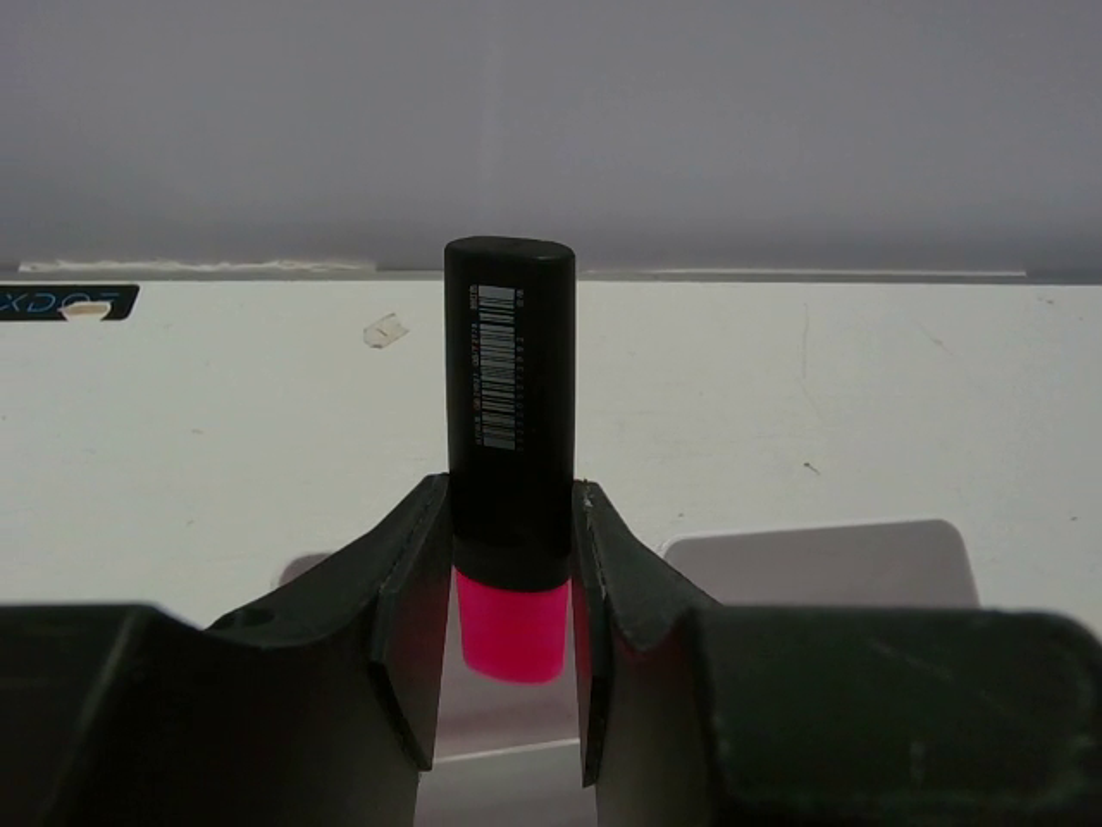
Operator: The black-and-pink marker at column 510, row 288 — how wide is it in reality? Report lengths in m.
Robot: Around 0.024 metres across.
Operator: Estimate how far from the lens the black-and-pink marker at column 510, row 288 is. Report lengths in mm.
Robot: Depth: 116 millimetres.
